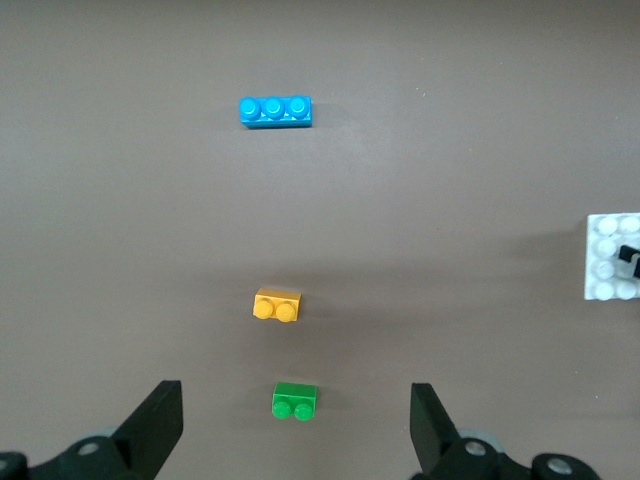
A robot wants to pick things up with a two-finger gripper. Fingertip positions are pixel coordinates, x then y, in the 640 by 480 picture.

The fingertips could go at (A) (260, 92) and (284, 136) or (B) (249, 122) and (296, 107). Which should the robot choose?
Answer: A

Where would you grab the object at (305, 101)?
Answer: [[277, 94], [278, 133]]

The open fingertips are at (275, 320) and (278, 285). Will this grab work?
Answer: Yes

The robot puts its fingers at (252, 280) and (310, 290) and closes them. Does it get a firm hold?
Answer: No

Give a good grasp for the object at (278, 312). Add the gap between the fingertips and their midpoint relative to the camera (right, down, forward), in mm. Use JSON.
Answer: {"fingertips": [[276, 277], [282, 330]], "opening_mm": 79, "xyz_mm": [-64, 87, 566]}

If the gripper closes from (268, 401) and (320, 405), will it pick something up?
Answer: Yes

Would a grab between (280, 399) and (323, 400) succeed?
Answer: No

